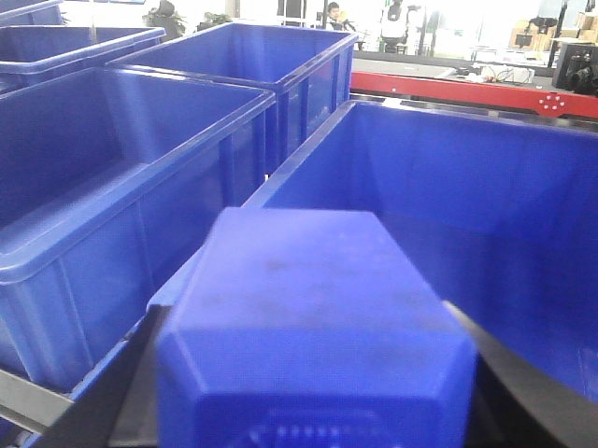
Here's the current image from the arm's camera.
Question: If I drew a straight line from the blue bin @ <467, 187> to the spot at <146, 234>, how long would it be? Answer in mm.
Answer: 428

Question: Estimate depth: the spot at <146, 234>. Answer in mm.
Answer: 475

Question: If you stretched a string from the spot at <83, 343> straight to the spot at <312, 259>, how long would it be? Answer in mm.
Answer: 421

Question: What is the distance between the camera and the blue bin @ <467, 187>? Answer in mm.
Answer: 638

